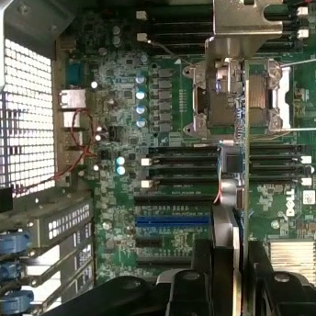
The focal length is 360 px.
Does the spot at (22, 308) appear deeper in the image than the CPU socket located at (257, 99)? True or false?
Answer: False
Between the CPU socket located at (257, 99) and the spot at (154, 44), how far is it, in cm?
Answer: 11.0 centimetres
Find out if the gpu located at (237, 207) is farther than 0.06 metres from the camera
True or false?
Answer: True
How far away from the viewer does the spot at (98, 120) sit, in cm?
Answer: 35.9 centimetres
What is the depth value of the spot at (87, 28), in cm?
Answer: 35.6 centimetres
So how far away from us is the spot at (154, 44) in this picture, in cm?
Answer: 34.3 centimetres
